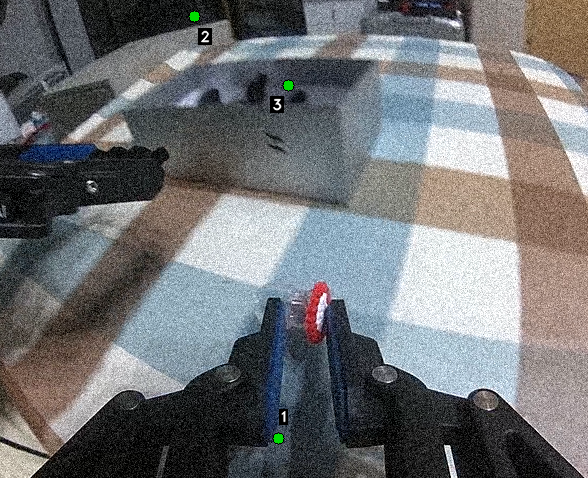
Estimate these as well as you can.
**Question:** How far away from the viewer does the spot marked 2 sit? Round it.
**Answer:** 166 cm.

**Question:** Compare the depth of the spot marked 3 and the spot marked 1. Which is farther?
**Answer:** The spot marked 3.

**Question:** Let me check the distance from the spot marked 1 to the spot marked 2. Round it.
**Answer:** 221 cm.

